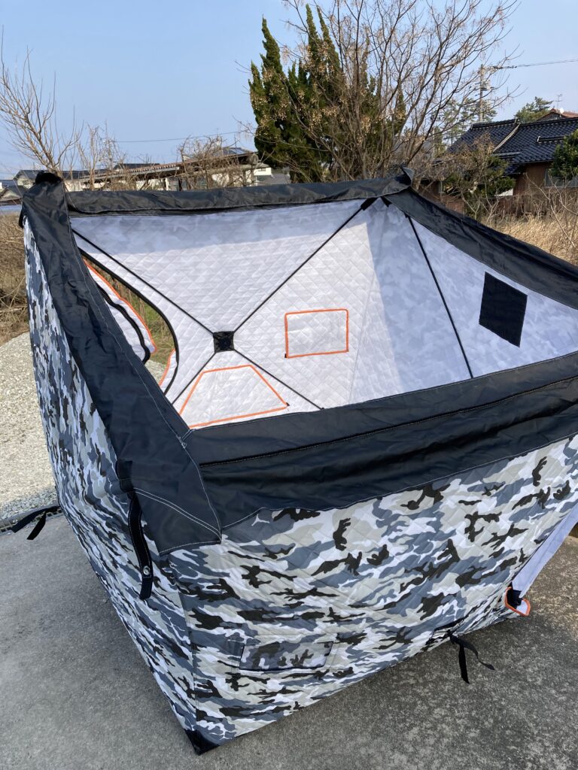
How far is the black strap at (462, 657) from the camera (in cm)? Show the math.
Edge pixels: (449, 634), (494, 669)
Physical size ≈ 15.2 cm
Size in pixels = sqrt((494 - 449)^2 + (669 - 634)^2) = 57 px
Focal length ≈ 620 px
Distance = focal length * physical size / size in pixels = 620 * 15.2 / 57 = 165.3 cm
